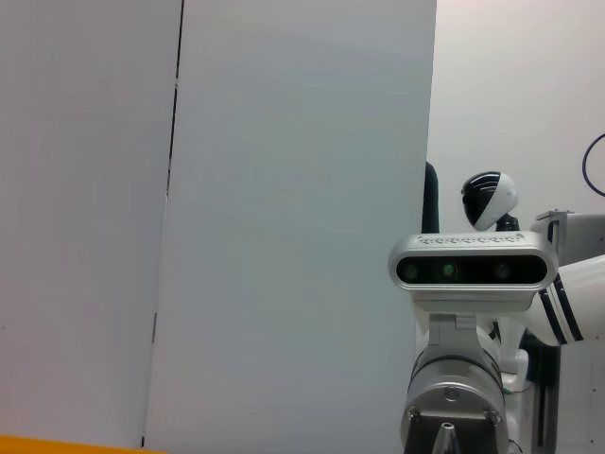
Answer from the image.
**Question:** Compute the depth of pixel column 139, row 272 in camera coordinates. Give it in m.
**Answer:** approx. 0.83 m

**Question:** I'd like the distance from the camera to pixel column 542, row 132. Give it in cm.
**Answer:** approx. 283 cm

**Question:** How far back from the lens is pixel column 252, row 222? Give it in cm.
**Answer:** approx. 89 cm

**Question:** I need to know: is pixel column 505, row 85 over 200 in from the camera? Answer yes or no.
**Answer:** no

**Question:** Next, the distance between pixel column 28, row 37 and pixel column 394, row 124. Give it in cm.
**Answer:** approx. 53 cm

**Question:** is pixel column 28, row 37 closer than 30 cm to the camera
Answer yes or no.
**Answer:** no

